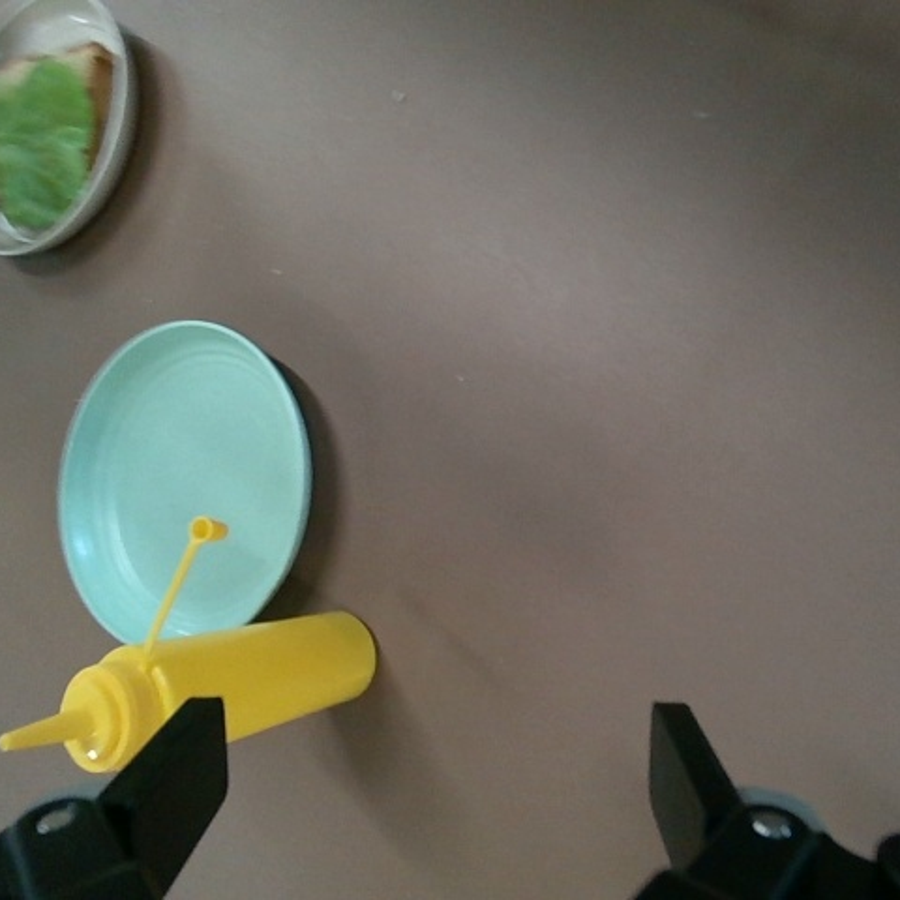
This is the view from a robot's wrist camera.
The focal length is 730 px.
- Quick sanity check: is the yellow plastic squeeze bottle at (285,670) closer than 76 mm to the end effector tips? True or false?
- False.
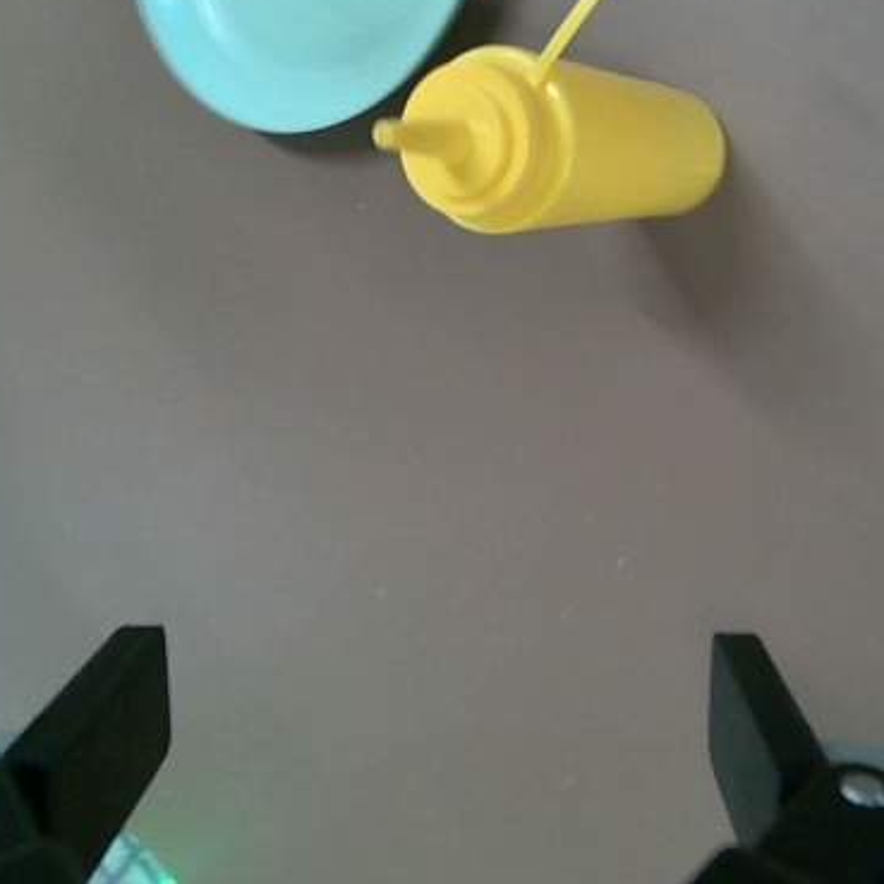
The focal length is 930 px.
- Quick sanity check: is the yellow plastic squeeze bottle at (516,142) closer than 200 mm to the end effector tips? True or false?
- True.
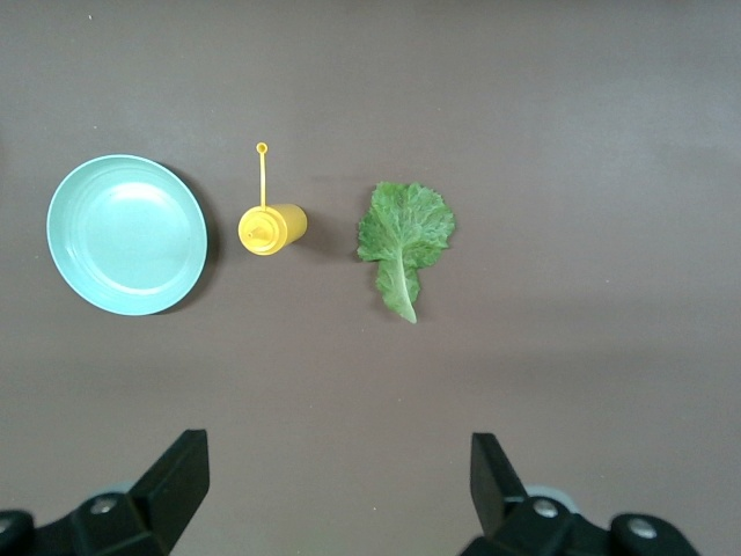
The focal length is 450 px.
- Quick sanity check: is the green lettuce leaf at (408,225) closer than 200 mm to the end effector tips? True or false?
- False.
